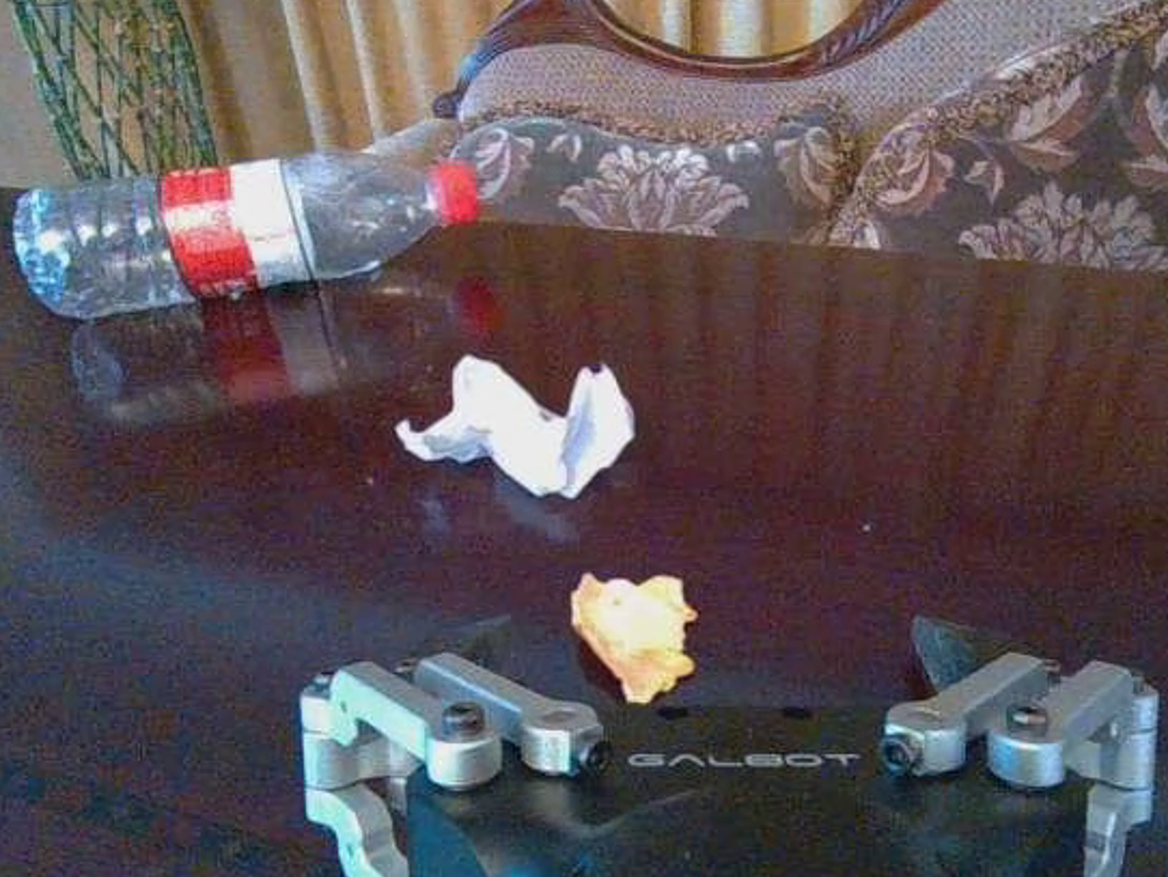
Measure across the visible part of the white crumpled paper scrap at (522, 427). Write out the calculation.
True size ≈ 6.7 cm
Edge pixels: (437, 421), (634, 435)
Size in pixels = √((634 − 437)² + (435 − 421)²) = 197 px
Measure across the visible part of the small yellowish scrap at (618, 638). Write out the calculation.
True size ≈ 2.8 cm
Edge pixels: (579, 638), (685, 640)
Size in pixels = √((685 − 579)² + (640 − 638)²) = 106 px
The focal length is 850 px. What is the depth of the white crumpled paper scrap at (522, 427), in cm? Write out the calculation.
Distance = focal length × true size ÷ size in pixels = 850 × 6.7 ÷ 197 = 28.9 cm
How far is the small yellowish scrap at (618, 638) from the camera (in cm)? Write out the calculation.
Distance = focal length × true size ÷ size in pixels = 850 × 2.8 ÷ 106 = 22.5 cm
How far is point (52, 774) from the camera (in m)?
0.20
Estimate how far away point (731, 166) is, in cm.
138.2
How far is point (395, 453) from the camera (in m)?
0.31
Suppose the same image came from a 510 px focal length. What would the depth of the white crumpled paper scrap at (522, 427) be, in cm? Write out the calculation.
Distance = focal length × true size ÷ size in pixels = 510 × 6.7 ÷ 197 = 17.3 cm
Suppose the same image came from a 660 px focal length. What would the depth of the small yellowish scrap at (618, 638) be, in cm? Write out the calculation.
Distance = focal length × true size ÷ size in pixels = 660 × 2.8 ÷ 106 = 17.4 cm
